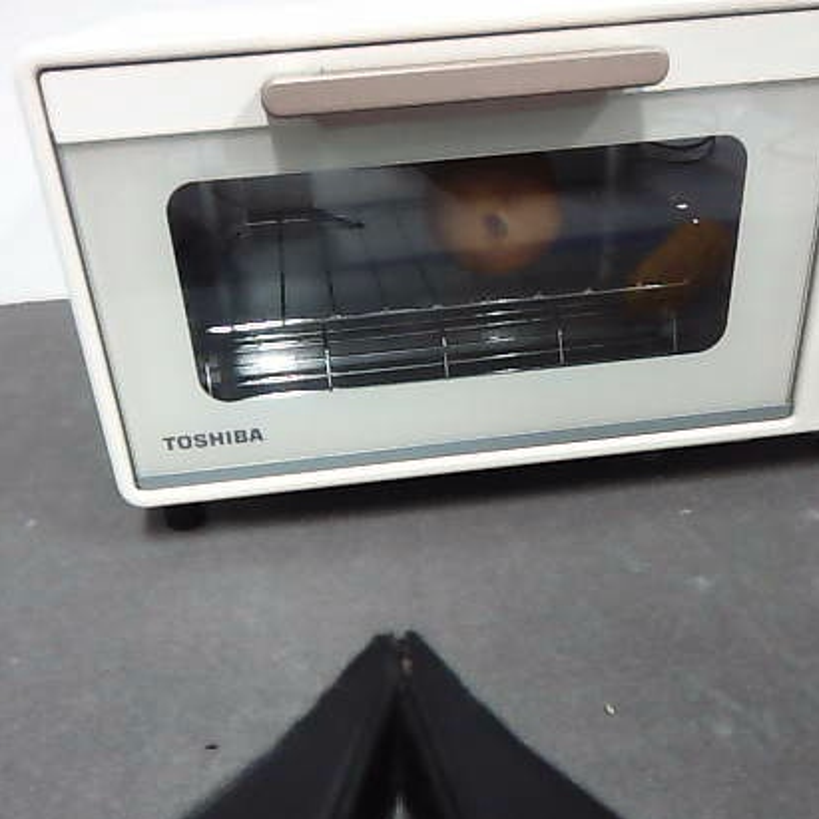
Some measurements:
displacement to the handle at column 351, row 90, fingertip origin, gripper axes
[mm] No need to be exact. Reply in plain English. Go 15 millimetres left, 86 millimetres up and 213 millimetres forward.
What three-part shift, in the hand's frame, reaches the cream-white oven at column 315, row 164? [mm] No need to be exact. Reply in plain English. Go 30 millimetres left, 63 millimetres up and 242 millimetres forward.
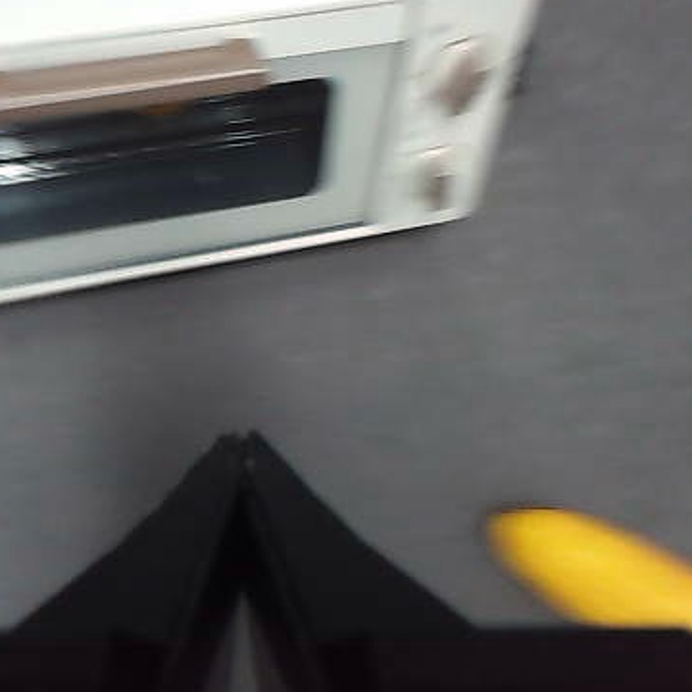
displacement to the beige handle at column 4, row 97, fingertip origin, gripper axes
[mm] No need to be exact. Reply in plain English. Go 103 millimetres left, 15 millimetres up and 280 millimetres forward.
